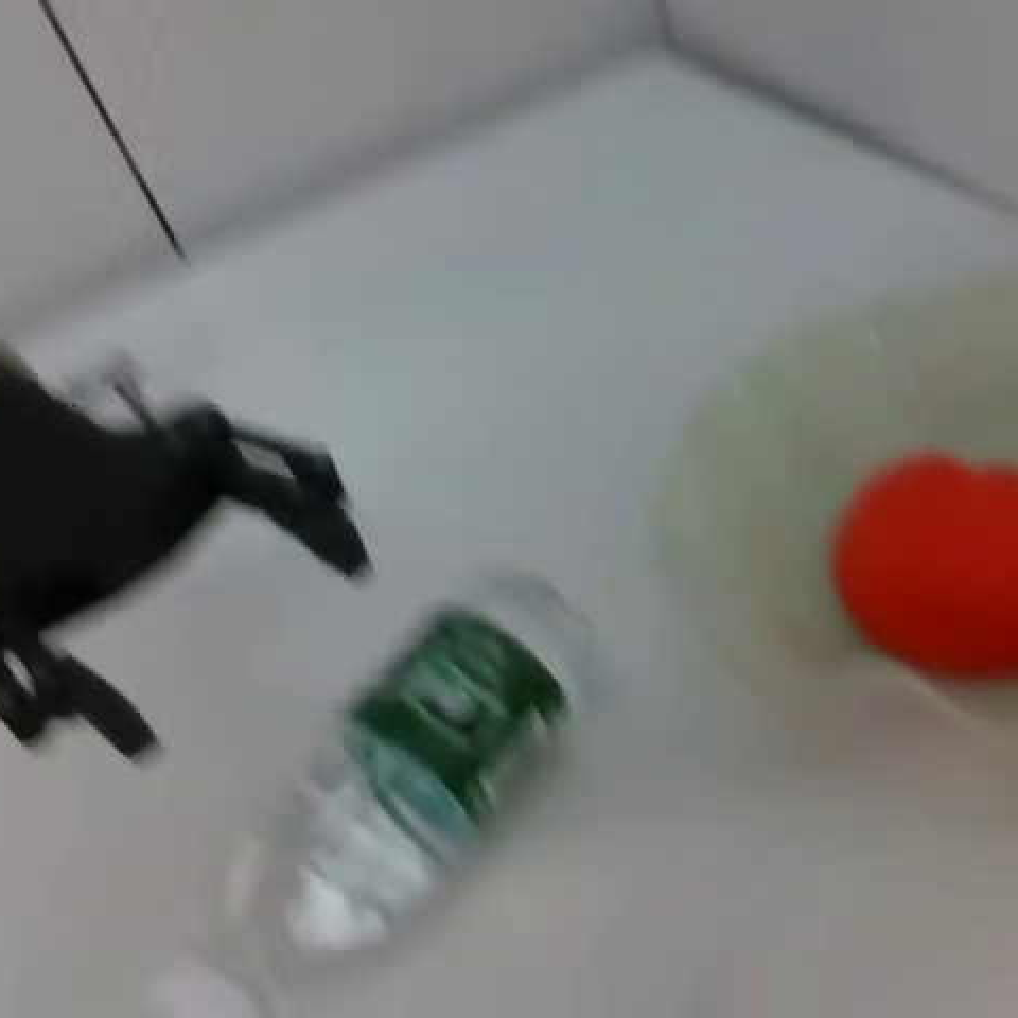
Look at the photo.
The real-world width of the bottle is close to 6.0 cm.
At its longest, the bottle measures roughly 15.8 cm.
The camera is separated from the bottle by 39.6 cm.
